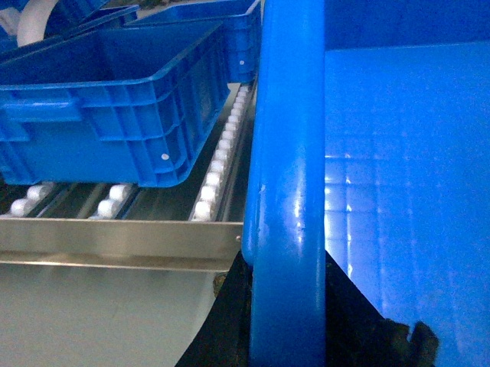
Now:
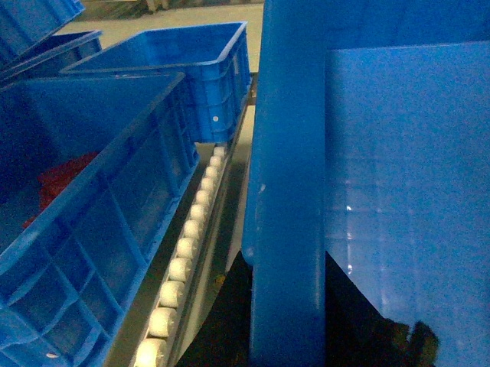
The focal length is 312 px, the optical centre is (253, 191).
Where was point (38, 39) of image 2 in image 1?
[97, 6]
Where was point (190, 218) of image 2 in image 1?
[227, 123]
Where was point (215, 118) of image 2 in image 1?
[241, 62]
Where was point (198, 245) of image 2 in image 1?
[236, 136]
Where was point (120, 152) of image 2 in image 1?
[195, 53]
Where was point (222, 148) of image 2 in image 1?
[246, 87]
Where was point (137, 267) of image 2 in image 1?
[199, 139]
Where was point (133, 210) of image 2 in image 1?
[198, 98]
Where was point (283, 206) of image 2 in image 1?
moved
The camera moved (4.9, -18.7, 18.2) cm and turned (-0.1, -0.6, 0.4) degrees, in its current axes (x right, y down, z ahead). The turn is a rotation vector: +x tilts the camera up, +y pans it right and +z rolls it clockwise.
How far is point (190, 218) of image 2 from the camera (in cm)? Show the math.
Match in image 1: (227, 123)
Lens distortion: small
With the camera's turn undone = (227, 123) rotated by (0.1, 0.6, -0.4) degrees = (230, 123)
Parallax in y = 123 - 218 = -95 px
Pixels from centre = 123 - 191 = -68 px
Depth = (focal length × move down - pixels from centre × move ahead) / parallax = (312 × (-18.7) - (-68) × 18.2) / (-95) = (-5834.4 - (-1237.6)) / (-95) = -4596.8 / (-95) = 48.4 cm
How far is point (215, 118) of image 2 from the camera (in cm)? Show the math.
Match in image 1: (241, 62)
Lens distortion: small
With the camera's turn undone = (241, 62) rotated by (0.1, 0.6, -0.4) degrees = (243, 61)
Parallax in y = 61 - 118 = -57 px
Pixels from centre = 61 - 191 = -130 px
Depth = (focal length × move down - pixels from centre × move ahead) / parallax = (312 × (-18.7) - (-130) × 18.2) / (-57) = (-5834.4 - (-2366)) / (-57) = -3468.4 / (-57) = 60.8 cm
